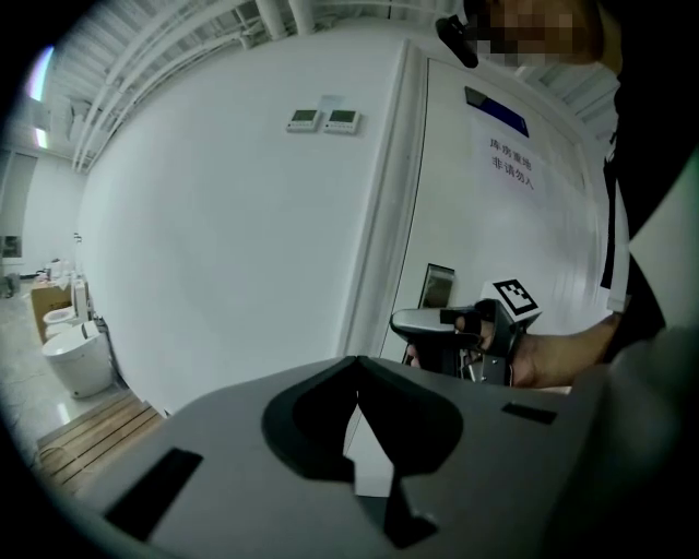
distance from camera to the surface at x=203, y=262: 399 mm
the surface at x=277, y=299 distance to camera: 389 mm
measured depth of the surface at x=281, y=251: 382 mm
